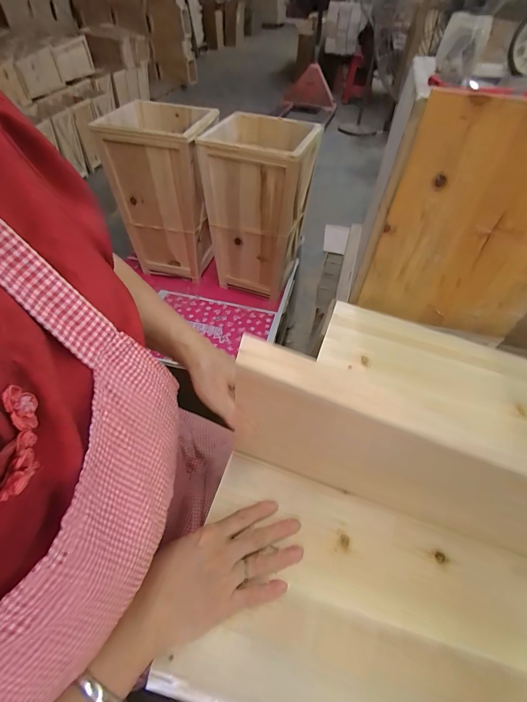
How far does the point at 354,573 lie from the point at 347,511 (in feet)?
0.206

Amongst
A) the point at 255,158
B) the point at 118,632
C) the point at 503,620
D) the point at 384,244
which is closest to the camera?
the point at 118,632

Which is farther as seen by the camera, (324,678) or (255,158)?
(255,158)

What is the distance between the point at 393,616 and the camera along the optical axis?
346 millimetres

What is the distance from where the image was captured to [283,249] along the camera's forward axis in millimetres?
918

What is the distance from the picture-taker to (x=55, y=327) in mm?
211

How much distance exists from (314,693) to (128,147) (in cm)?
103.6

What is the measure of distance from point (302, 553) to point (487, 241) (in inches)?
20.86

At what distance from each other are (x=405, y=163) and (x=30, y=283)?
49.8 centimetres

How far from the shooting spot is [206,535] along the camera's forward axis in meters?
0.357

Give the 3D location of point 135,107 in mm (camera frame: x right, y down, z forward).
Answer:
(-359, -683, 929)

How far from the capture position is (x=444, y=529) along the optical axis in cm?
40.0

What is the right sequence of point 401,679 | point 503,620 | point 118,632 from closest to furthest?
point 118,632
point 401,679
point 503,620

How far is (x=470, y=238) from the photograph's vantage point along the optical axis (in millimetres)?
529

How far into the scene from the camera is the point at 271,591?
351 millimetres

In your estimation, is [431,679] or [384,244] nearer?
[431,679]

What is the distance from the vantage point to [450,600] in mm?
356

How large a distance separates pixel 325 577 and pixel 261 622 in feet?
0.263

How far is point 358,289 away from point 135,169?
2.142 ft

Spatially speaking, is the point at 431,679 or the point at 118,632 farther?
the point at 431,679

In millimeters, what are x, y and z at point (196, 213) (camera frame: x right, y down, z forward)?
(-187, -382, 921)

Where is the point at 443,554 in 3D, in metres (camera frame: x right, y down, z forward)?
(0.207, 0.235, 0.383)

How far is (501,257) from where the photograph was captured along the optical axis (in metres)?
0.533
